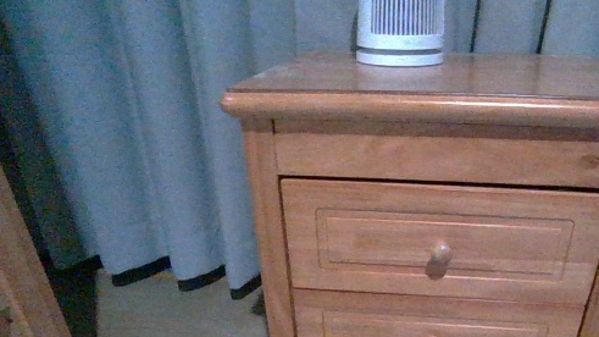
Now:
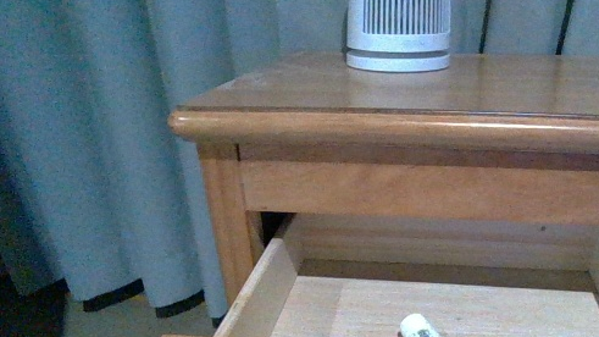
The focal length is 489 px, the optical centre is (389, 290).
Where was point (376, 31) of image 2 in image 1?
[382, 31]
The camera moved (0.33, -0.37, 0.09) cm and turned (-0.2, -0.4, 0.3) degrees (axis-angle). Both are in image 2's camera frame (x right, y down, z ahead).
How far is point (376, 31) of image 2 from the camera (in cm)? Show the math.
In image 1: (382, 31)
Lens distortion: small
Without the rotation = (382, 31) rotated by (0.2, 0.4, -0.3) degrees = (384, 29)
Shift in x = 384 - 376 = 8 px, too small to triangulate
Depth ≈ 54.9 cm
